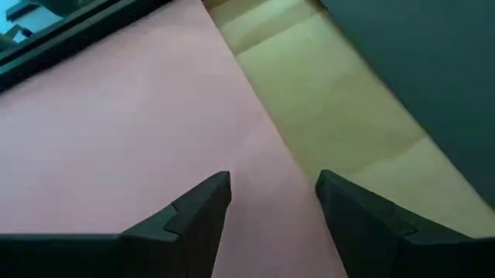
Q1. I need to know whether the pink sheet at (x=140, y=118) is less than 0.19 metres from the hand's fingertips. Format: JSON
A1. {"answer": true}

